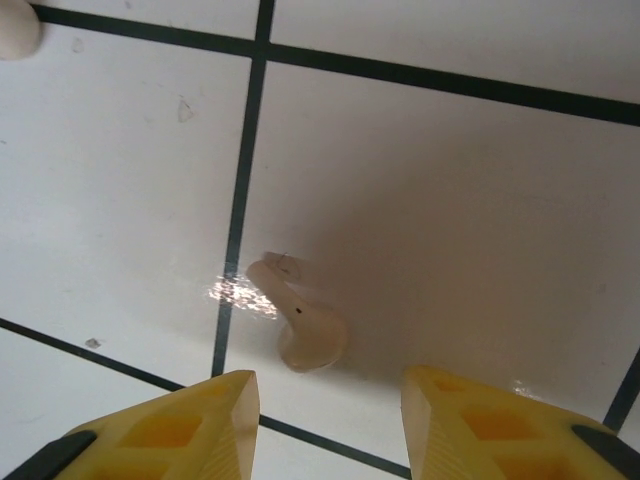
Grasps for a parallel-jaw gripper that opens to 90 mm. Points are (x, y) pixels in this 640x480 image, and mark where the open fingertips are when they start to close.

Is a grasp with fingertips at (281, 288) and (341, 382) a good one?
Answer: No

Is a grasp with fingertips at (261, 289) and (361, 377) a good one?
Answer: No

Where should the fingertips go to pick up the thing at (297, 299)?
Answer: [[262, 360], [366, 303]]

